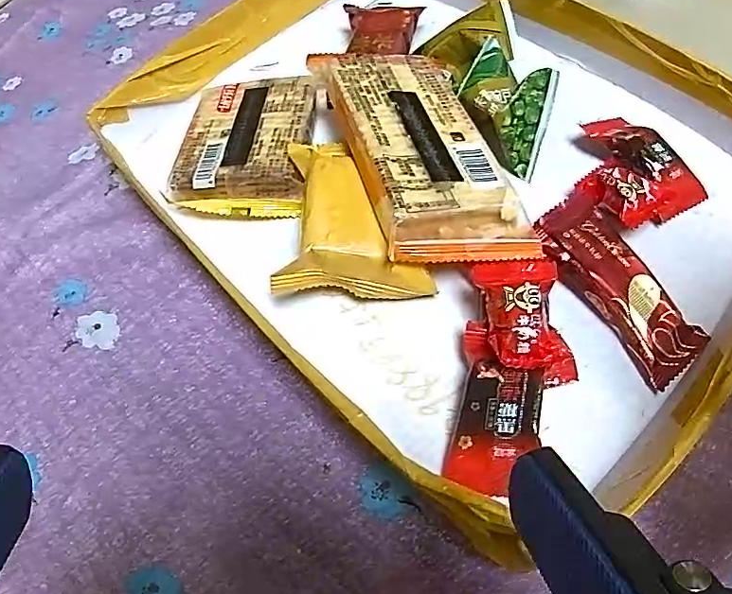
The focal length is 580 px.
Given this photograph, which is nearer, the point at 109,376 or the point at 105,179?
the point at 109,376

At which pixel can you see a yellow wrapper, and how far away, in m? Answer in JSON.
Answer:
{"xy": [342, 234], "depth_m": 0.224}

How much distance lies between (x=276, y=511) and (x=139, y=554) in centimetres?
5.9

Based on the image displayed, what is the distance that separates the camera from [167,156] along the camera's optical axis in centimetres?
30.9

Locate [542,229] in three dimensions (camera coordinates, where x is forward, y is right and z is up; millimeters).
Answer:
(232, 73, 27)

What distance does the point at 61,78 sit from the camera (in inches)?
15.25

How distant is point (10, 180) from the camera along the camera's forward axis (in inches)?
12.98

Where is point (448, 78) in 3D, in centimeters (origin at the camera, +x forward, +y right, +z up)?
(28.3, 4.5, 11.1)

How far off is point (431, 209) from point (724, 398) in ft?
0.411

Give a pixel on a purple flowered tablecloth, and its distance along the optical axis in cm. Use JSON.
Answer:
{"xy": [87, 405], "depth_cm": 23.8}

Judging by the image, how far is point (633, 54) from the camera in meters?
0.263

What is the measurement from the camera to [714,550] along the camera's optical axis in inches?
6.63

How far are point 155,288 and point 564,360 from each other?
188 millimetres

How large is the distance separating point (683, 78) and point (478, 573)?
0.801 ft

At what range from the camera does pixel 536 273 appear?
0.689 ft

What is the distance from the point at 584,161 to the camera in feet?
0.868

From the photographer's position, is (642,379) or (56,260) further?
(56,260)

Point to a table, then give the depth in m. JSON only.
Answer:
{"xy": [231, 448], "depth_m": 0.221}

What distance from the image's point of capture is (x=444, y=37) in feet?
0.911

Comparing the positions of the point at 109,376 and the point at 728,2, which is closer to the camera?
the point at 109,376
